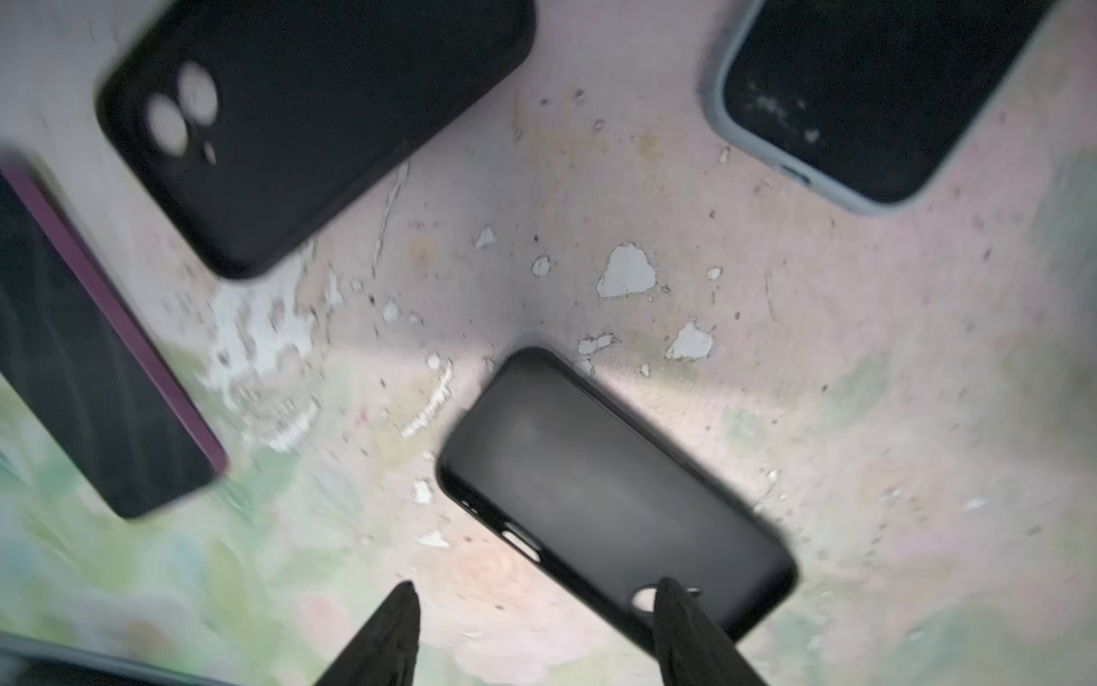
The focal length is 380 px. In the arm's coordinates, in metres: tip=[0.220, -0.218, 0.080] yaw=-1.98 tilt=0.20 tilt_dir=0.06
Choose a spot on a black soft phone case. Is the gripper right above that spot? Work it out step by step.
Black soft phone case: pixel (554, 465)
Where the gripper would land: (546, 450)
Offset right in the image ≈ 0.004 m
Offset up in the image ≈ -0.007 m
Image right, in the arm's axes = (cos(yaw), sin(yaw)) = (cos(-1.98), sin(-1.98)) = (-0.398, -0.917)
Image up, in the arm's axes = (-sin(yaw), cos(yaw)) = (0.917, -0.398)
Move = offset right × image right + offset up × image up = 0.004 × (-0.398, -0.917) + (-0.007) × (0.917, -0.398) = (-0.008, -0.001) m
Target = tip + move = (0.220, -0.218) + (-0.008, -0.001) = (0.212, -0.219) m
Distance to move = √((-0.008)² + (-0.001)²) = 0.008 m
Lined up (within 0.02 m)? 0.008 < 0.02, so yes
